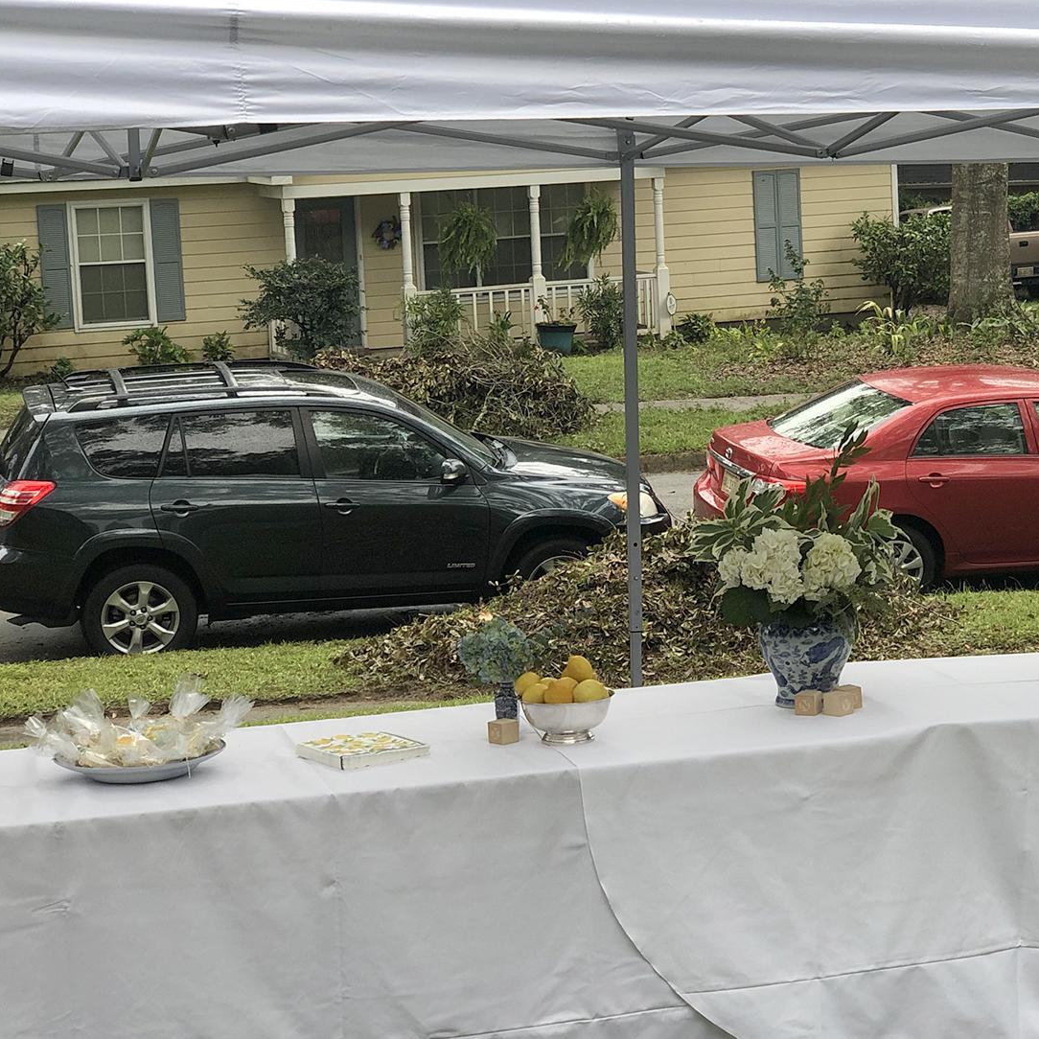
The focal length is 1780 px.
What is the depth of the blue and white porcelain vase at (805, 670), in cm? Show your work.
Edges: (759, 644), (850, 644)
Real span ~ 25.7 cm
Span in pixels = 850 - 759 = 91 px
Distance from the camera = focal length * real span / span in pixels = 1780 * 25.7 / 91 = 502.7 cm
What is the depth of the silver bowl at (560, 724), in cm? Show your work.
Edges: (522, 709), (610, 705)
Real span ~ 23.3 cm
Span in pixels = sqrt((610 - 522)**2 + (709 - 705)**2) = 88 px
Distance from the camera = focal length * real span / span in pixels = 1780 * 23.3 / 88 = 471.3 cm
